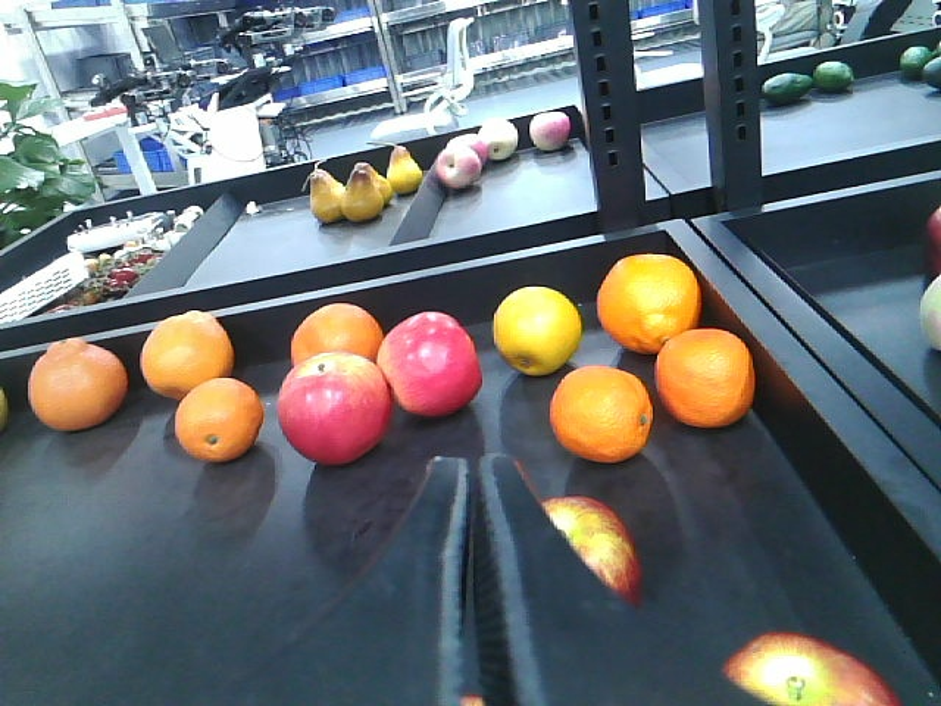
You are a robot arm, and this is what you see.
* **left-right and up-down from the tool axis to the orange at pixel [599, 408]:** right: 10 cm, down: 17 cm
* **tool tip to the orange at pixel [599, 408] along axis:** 36 cm
